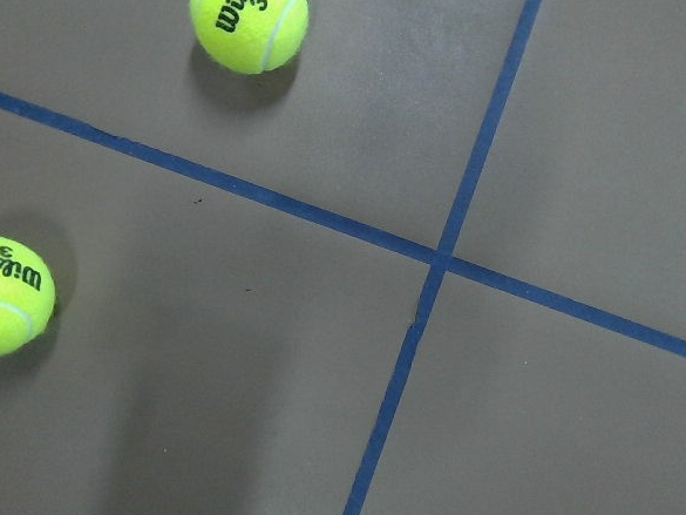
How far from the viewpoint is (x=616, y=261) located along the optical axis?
1.160 ft

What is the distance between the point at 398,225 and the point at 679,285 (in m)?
0.186

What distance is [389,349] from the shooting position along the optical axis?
346 millimetres

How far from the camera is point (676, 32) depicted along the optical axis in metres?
0.362

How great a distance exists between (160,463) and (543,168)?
309 millimetres

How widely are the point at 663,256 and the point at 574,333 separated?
0.077 m

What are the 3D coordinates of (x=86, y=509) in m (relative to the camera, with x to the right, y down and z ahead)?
(-0.160, 0.157, 0.335)

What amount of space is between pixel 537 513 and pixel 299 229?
0.234 metres

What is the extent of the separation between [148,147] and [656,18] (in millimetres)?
344

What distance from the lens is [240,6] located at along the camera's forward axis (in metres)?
0.290

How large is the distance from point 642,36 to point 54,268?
0.411 meters

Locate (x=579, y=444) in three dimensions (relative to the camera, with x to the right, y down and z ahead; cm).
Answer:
(15.0, 11.9, 34.8)

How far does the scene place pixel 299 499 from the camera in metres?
0.340

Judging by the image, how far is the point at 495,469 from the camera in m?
0.345

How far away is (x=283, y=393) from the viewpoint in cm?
34.2

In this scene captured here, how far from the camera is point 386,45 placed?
1.163 feet

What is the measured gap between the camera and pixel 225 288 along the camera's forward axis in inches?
13.55

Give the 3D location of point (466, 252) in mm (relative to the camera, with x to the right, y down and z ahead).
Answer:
(79, -3, 351)
